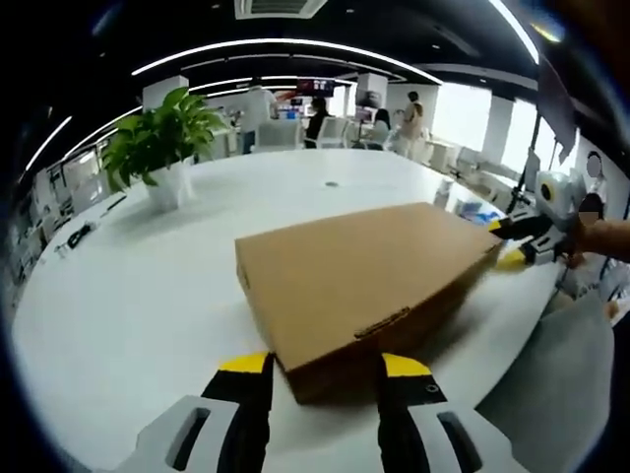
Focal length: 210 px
Q1. Camera-wise, the point at (247,368) or the point at (254,224), which is closer? Answer in a sentence.
A1. Of the point at (247,368) and the point at (254,224), the one in front from the camera's view is the point at (247,368).

Q2. how far away is the point at (206,289) from the camera in this shot
Answer in a sentence.
A2. Seen from the camera, the point at (206,289) lies at a depth of 26.4 cm.

Q3. need distance the point at (305,89) to the point at (247,368)
Answer in a sentence.
A3. distance from the point at (305,89) to the point at (247,368) is roughly 345.9 cm

Q4. Between the point at (305,89) and the point at (190,146), which is further from where the shot was taken? Answer in a sentence.
A4. When the point at (190,146) and the point at (305,89) are compared by camera distance, the farther is the point at (305,89).

Q5. What is the depth value of the point at (242,115)? Answer in a sentence.
A5. Looking through the camera, the point at (242,115) is about 209.8 cm away.

Q6. What's the distance to the point at (180,290) from the camera position? Answer in a sentence.
A6. The point at (180,290) sits 25.6 cm from the camera.

